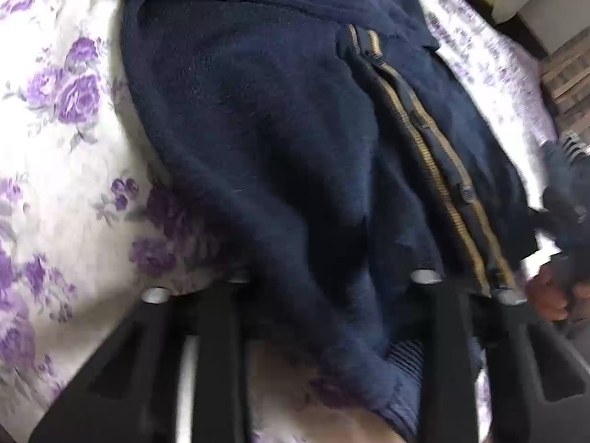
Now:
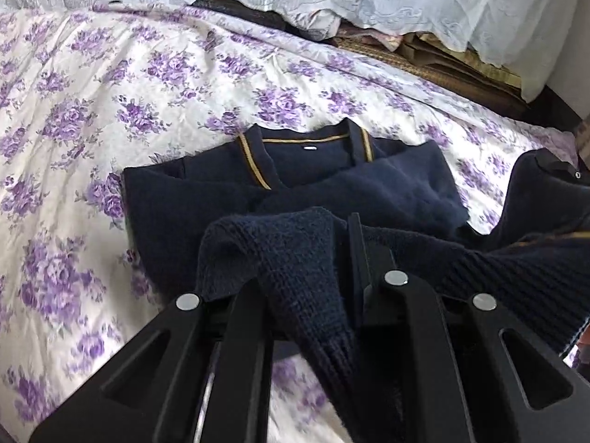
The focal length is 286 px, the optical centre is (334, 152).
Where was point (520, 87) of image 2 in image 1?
[492, 4]
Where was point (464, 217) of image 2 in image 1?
[435, 41]
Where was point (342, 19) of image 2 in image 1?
out of view
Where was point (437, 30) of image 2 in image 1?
out of view
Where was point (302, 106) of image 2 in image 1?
out of view
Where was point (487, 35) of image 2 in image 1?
out of view
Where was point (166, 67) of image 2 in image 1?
out of view
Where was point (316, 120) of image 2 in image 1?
out of view
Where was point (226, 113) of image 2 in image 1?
out of view
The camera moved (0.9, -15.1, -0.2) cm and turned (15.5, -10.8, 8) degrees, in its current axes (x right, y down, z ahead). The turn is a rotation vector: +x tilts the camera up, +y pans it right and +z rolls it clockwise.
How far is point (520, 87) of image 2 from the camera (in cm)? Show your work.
Match in image 1: (492, 4)
Lens distortion: too large to triangulate
Estimated depth ≈ 74.8 cm
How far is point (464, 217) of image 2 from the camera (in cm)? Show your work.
Match in image 1: (435, 41)
Lens distortion: too large to triangulate
Estimated depth ≈ 32.3 cm
